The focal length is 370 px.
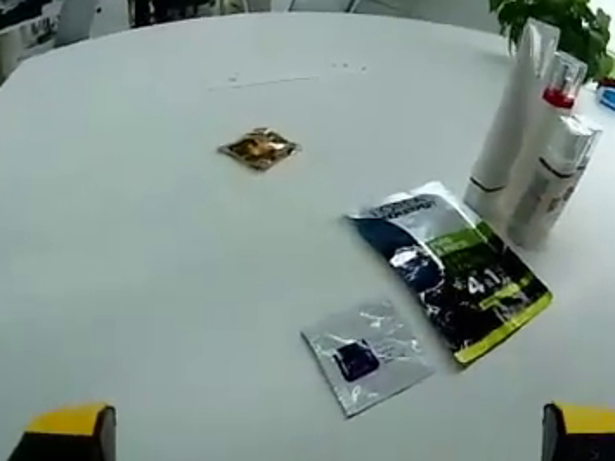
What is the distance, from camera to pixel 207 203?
0.998 ft

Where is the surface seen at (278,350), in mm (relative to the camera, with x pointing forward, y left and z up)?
(211, 18, -72)

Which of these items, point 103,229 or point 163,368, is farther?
point 103,229

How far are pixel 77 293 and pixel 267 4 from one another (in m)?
2.90

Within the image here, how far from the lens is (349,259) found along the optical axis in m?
0.27

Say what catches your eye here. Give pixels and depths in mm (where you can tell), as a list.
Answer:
- small clear packet (362,356)
- potted plant (555,11): 639 mm
- gold wrapper (257,149): 370 mm
- green-and-black sachet (458,272): 260 mm

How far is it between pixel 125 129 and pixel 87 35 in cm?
161.7

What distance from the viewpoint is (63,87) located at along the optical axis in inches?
20.33

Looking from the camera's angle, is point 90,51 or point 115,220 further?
point 90,51

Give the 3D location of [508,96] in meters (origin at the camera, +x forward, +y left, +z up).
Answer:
(0.243, -0.156, 0.107)

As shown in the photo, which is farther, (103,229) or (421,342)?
(103,229)

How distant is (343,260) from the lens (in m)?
0.27

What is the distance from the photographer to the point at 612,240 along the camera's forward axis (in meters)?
0.32

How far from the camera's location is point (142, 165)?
0.34 metres

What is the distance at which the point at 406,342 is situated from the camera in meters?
0.22

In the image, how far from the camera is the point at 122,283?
0.24 m

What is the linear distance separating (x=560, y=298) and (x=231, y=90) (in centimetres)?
47.3

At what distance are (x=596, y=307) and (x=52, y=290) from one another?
452 mm
